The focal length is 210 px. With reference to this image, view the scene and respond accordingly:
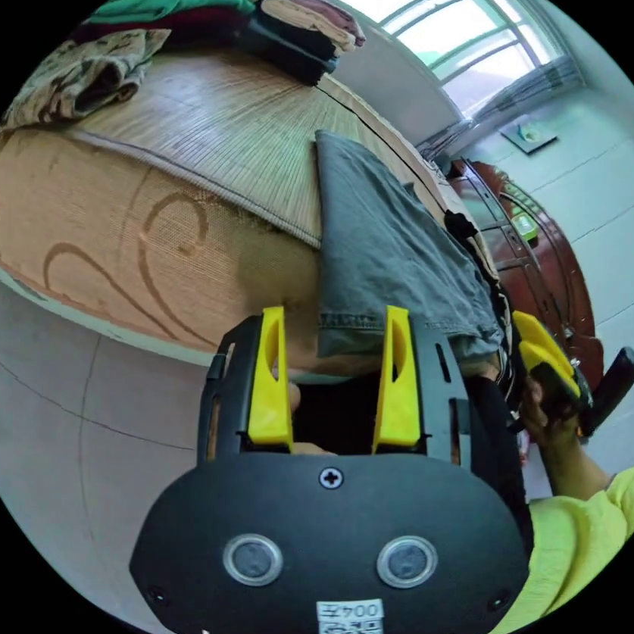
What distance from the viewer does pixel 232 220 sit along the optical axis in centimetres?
14.3

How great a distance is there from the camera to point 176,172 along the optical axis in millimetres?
113

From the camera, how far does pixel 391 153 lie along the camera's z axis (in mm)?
605

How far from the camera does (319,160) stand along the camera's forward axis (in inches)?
8.72

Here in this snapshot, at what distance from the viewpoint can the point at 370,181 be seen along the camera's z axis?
0.264 meters

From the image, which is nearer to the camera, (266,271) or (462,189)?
(266,271)

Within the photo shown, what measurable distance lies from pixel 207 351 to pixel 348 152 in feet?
1.038

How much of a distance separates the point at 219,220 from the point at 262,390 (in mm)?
128

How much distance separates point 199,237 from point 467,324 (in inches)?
15.19

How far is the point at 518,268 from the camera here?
922 millimetres

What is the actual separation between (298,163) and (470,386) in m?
0.559

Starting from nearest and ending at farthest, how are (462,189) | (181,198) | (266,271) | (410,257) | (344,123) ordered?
(181,198), (266,271), (410,257), (344,123), (462,189)

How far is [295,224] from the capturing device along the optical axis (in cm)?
16.9

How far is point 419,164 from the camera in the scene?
3.380ft

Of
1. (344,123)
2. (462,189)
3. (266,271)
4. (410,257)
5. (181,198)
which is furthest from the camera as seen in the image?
(462,189)

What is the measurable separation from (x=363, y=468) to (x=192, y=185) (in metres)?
0.184

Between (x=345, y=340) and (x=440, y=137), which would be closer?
(x=345, y=340)

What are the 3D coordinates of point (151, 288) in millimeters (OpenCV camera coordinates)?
(-139, -22, 148)

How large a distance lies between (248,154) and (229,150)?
20 millimetres

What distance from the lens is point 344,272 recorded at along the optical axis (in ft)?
0.583

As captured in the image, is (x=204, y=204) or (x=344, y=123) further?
(x=344, y=123)

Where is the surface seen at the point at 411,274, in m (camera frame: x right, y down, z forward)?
(0.114, -0.051, 0.240)

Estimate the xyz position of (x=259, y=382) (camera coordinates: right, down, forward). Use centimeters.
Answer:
(-2.2, 2.5, 7.9)
